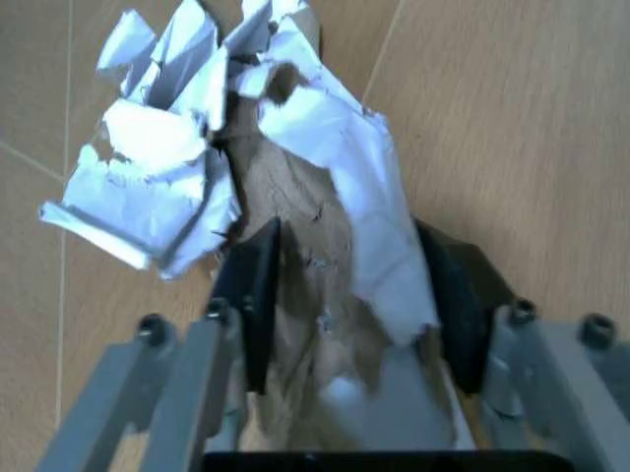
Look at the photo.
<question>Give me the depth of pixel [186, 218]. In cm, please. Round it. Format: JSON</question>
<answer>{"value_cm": 11}</answer>
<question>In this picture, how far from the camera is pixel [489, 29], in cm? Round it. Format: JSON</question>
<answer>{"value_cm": 18}</answer>
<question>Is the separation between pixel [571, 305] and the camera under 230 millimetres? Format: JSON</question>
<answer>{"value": true}</answer>
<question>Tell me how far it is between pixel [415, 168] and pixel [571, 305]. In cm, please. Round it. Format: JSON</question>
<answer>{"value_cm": 7}</answer>
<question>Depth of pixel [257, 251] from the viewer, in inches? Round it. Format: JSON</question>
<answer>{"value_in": 4}</answer>
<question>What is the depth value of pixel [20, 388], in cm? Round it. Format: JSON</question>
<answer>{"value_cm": 15}</answer>
